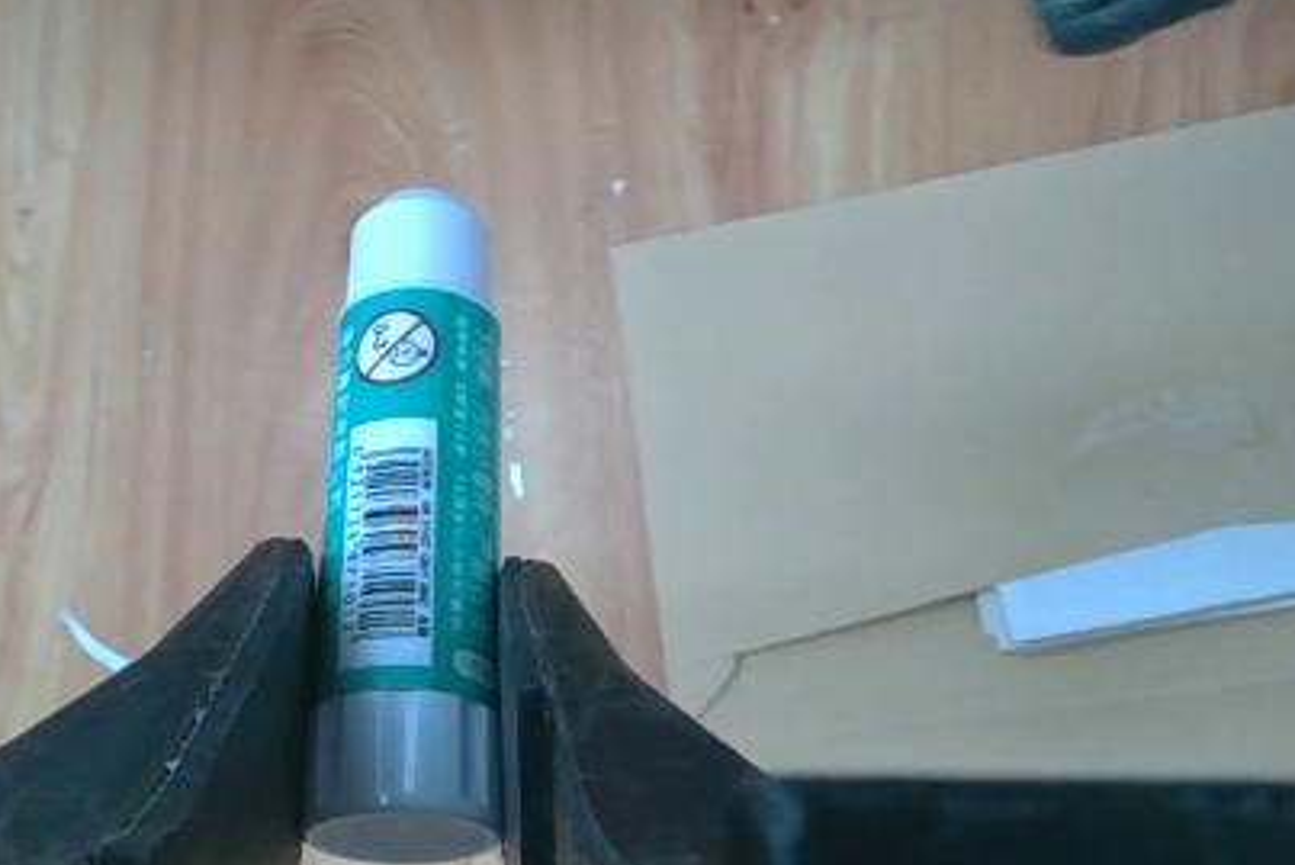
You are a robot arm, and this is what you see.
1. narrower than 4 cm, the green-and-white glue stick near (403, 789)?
yes
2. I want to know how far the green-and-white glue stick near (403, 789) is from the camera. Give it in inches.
~4.9 in
